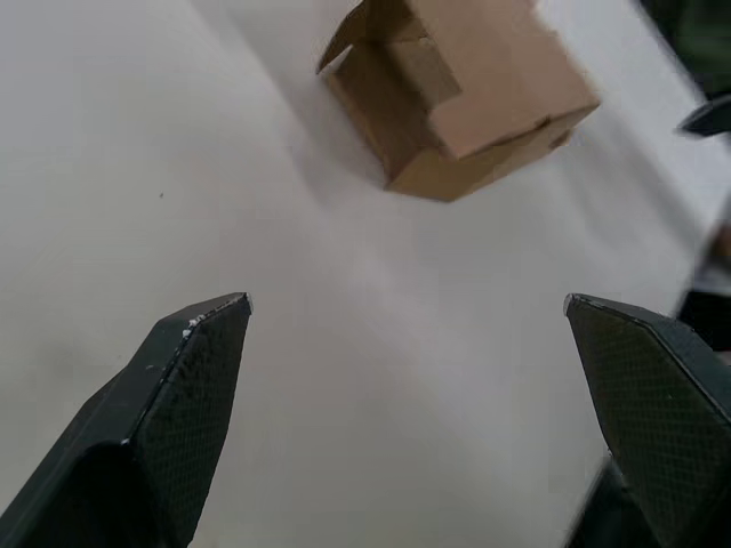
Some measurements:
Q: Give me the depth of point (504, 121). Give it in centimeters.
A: Approx. 17.6 centimeters
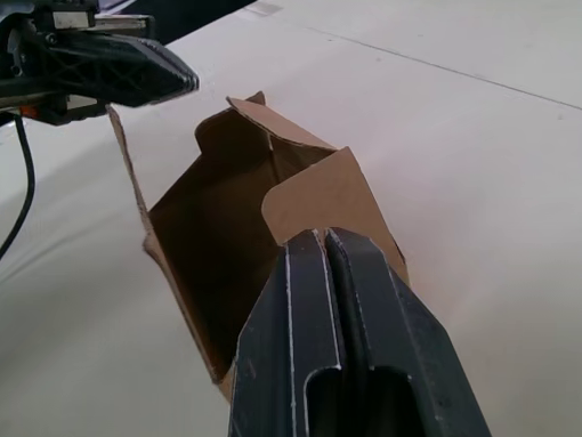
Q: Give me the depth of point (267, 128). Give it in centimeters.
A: Approx. 15.4 centimeters
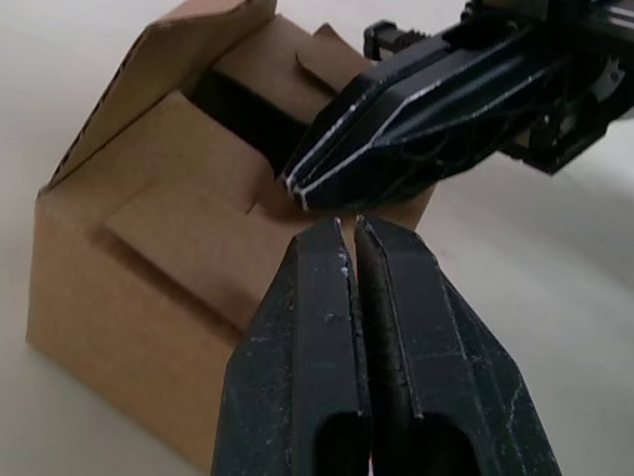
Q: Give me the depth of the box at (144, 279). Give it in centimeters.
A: Approx. 11.2 centimeters
